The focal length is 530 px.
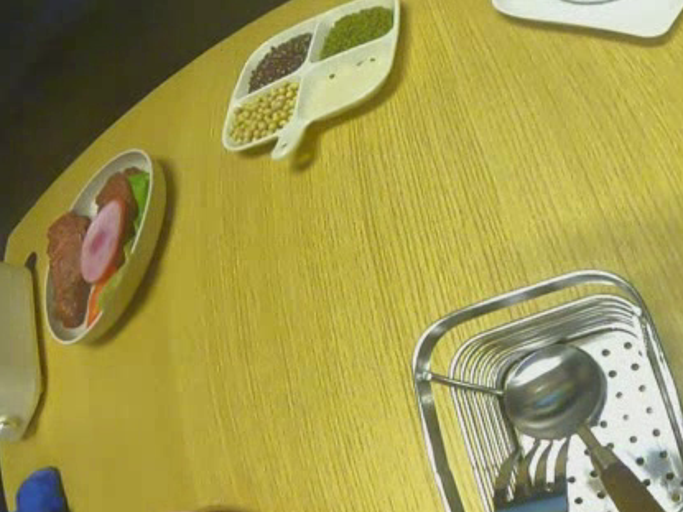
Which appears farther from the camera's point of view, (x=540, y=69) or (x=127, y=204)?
(x=127, y=204)

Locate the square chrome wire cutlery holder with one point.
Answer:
[471, 354]

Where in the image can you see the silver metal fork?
(532, 511)

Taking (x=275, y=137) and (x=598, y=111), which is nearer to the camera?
(x=598, y=111)

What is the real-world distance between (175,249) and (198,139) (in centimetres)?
13.5

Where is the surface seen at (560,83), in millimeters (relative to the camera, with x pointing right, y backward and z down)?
(122, -299, -131)

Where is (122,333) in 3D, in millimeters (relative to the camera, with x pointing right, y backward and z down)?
(-209, -460, 63)

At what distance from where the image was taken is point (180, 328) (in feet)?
1.34

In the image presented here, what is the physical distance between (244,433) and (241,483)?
0.04 m

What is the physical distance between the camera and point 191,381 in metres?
0.38

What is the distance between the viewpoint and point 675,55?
0.866 ft

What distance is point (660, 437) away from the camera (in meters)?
0.18

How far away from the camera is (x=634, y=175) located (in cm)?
24.7

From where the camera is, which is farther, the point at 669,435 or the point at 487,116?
the point at 487,116

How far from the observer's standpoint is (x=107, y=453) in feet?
1.39

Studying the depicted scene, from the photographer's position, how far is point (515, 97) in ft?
1.02

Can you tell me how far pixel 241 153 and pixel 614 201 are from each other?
1.020ft

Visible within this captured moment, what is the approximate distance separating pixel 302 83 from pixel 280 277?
0.19 meters

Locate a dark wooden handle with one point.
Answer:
(619, 486)

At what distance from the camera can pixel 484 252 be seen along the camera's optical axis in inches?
10.97
